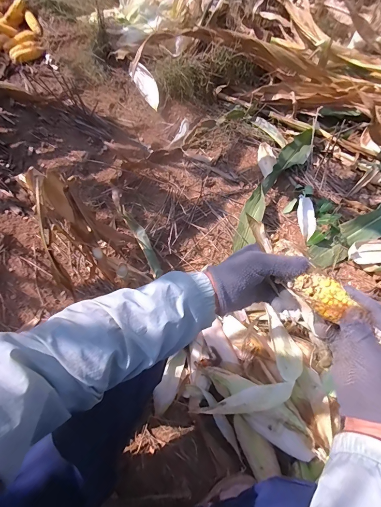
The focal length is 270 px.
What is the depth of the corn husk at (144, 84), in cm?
110.8
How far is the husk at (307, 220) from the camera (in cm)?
91.6
